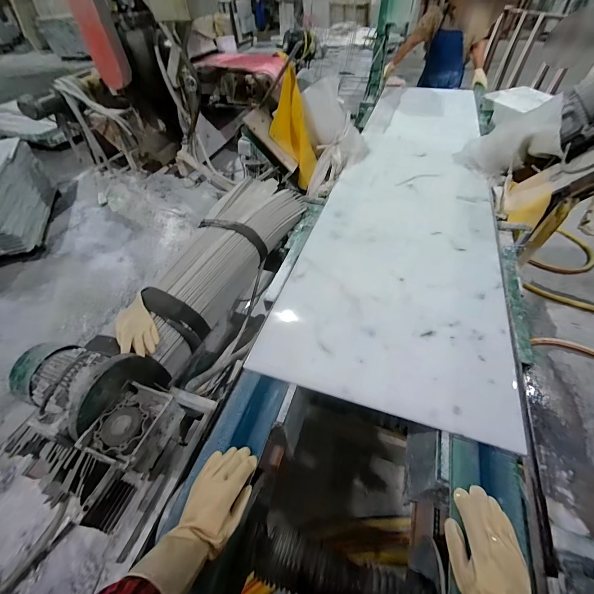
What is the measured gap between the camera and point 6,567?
3.388ft

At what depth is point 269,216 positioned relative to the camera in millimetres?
1154

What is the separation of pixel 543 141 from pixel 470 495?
1225mm

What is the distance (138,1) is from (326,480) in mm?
3040

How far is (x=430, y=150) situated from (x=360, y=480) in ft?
5.02

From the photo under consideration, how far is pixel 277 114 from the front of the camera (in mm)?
1297

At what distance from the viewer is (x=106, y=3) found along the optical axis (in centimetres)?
183.9

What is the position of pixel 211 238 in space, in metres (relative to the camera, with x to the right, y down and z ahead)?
(-0.314, -0.215, 1.083)

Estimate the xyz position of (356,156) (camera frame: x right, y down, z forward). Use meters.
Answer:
(0.274, -0.650, 1.370)

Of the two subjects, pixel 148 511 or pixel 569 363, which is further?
pixel 569 363

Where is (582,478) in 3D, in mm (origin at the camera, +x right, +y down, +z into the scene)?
(1125, 712, 1162)

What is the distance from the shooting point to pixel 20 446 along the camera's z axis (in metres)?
0.73

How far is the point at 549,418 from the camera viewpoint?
4.428ft

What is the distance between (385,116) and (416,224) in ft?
3.54

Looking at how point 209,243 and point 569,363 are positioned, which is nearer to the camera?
point 209,243

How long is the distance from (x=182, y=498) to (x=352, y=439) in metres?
0.66

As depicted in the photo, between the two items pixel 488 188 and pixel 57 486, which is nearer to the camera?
pixel 57 486

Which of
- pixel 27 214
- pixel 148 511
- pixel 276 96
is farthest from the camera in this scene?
pixel 27 214

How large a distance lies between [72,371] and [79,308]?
1.43 metres

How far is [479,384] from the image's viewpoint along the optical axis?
0.66 m

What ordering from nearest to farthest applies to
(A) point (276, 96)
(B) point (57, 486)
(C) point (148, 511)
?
(C) point (148, 511)
(B) point (57, 486)
(A) point (276, 96)

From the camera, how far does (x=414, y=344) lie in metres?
0.73

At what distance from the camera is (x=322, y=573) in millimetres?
557
